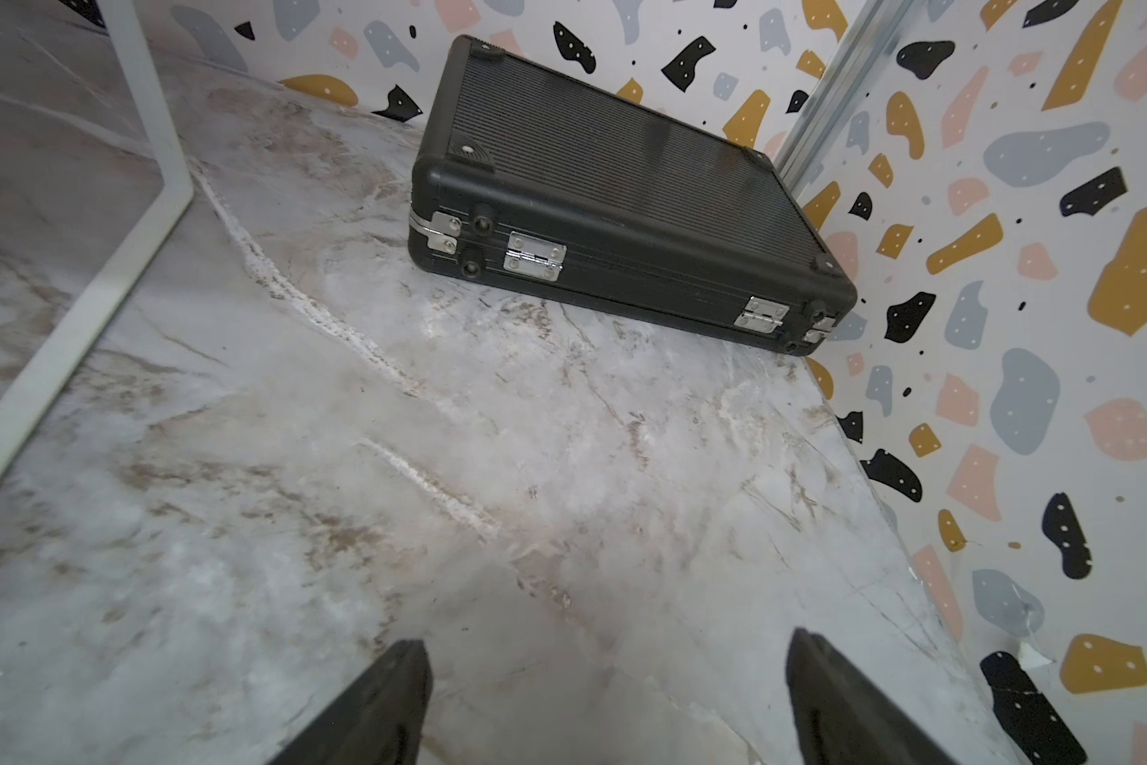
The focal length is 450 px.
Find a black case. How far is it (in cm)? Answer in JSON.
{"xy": [581, 200], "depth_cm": 25.8}
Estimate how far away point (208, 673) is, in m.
0.13
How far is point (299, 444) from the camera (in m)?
0.18
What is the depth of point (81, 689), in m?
0.12
